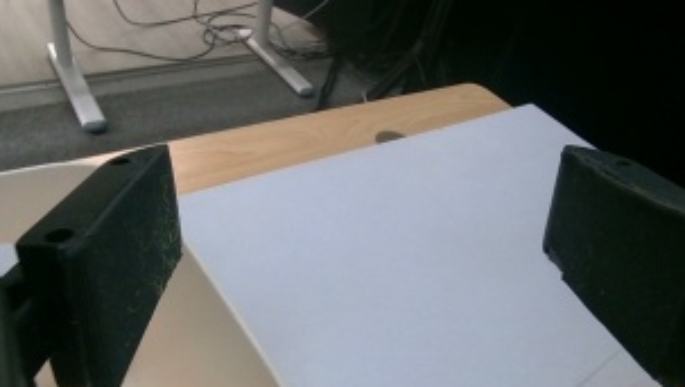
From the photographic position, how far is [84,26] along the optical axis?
200.0cm

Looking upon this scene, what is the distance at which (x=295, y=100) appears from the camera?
195.6 cm

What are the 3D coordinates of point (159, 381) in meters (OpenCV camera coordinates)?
(-0.103, 0.106, 0.269)

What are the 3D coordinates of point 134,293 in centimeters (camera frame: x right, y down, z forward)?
(-3.6, 1.7, 8.3)

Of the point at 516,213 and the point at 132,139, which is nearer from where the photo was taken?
the point at 516,213

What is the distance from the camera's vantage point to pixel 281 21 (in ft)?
7.849

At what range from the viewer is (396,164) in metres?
0.532

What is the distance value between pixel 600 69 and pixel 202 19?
170.6 centimetres

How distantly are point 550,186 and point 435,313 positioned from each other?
272 mm

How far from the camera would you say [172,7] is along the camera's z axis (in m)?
2.317

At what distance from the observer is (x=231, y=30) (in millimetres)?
2265

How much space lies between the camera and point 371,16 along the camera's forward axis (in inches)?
77.71

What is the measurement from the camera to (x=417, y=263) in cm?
42.3

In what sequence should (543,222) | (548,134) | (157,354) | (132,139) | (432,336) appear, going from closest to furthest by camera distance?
1. (157,354)
2. (432,336)
3. (543,222)
4. (548,134)
5. (132,139)

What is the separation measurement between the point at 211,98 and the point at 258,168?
142.3 centimetres

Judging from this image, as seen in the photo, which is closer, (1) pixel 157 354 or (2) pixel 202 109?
(1) pixel 157 354

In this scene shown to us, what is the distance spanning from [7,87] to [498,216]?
171.0 cm

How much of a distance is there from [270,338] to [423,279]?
0.472 ft

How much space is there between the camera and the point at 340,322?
1.173 feet

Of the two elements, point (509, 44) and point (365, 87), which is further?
point (365, 87)

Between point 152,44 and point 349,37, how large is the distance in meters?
0.810

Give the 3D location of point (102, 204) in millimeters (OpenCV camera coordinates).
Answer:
(-38, 2, 78)

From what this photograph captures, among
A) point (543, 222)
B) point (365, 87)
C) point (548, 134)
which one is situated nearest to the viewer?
point (543, 222)
